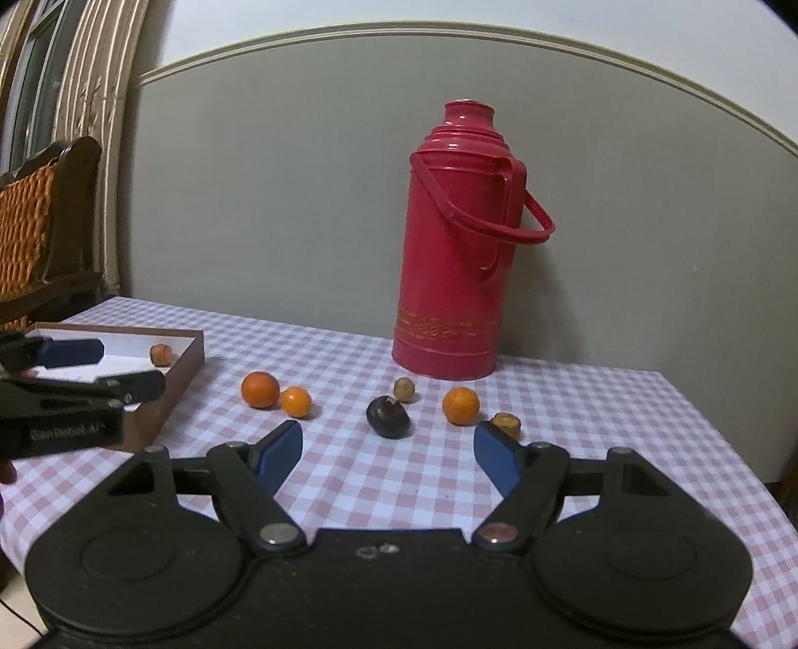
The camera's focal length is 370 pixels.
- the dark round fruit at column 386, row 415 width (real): 0.036 m
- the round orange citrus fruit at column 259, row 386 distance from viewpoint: 0.364 m
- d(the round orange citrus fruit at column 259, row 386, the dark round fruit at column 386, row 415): 0.135 m
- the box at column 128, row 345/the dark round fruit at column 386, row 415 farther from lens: the box
